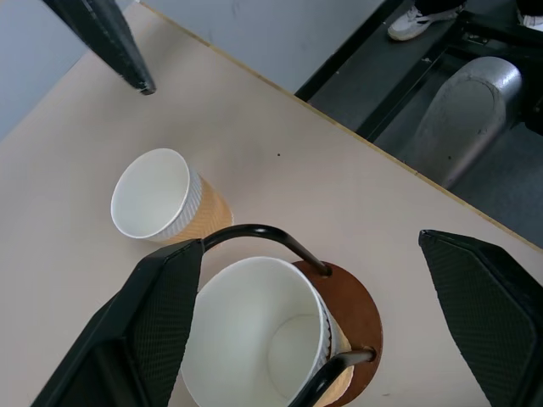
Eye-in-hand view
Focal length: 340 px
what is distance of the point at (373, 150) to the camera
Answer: 27.6 cm
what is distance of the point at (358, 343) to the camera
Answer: 22.6 cm
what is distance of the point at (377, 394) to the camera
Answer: 21.8 cm
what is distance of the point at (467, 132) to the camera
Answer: 39.8 cm
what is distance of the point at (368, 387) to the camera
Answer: 22.1 cm
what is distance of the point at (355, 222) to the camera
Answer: 26.0 cm
